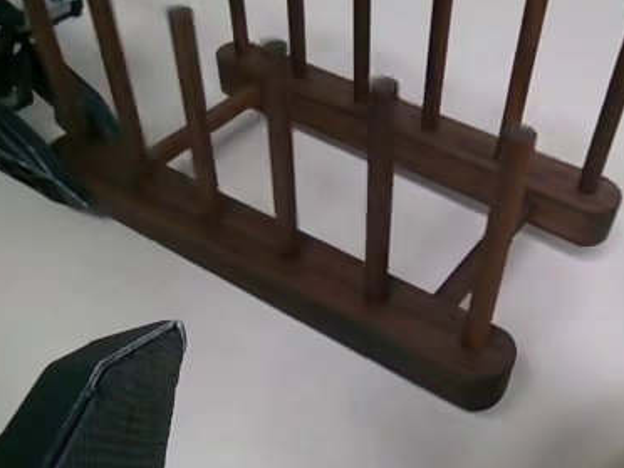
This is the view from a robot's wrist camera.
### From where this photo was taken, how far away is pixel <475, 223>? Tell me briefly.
Looking through the camera, pixel <475, 223> is about 0.296 metres away.

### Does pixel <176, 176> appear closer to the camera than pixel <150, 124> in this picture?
yes

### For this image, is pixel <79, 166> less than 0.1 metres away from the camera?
no

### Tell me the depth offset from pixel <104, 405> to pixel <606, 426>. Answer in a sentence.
The distance from the camera to pixel <606, 426> minus the distance to pixel <104, 405> comes out to 0.148 metres.

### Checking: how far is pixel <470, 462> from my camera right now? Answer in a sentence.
The estimated depth of pixel <470, 462> from the camera is 0.214 metres.

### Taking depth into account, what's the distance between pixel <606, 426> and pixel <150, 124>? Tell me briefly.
From pixel <606, 426> to pixel <150, 124> it is 0.256 metres.

